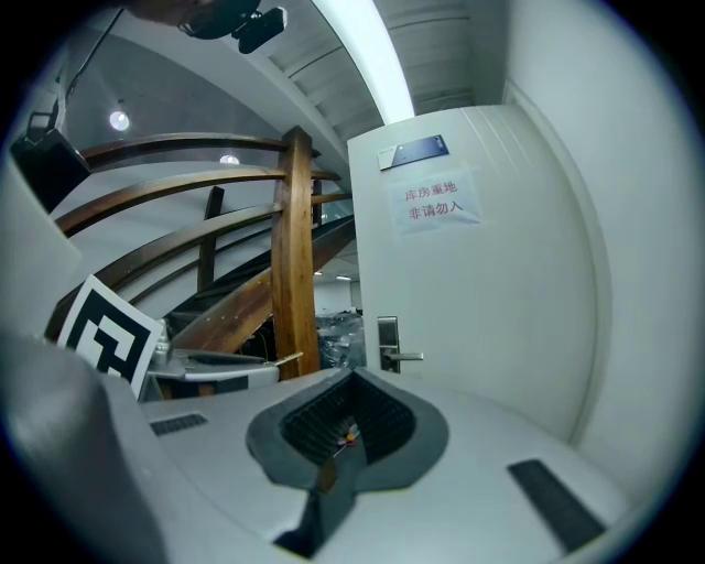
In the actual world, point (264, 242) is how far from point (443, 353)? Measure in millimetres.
2334 mm
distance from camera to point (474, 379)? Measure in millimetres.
420 mm
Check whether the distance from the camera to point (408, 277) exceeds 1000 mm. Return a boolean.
False
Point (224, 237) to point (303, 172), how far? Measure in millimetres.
1437 mm
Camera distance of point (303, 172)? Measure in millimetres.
821 mm
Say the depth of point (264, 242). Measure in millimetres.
2089 mm
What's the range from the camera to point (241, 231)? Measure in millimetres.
1804 mm
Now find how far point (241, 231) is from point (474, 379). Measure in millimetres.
2445 mm
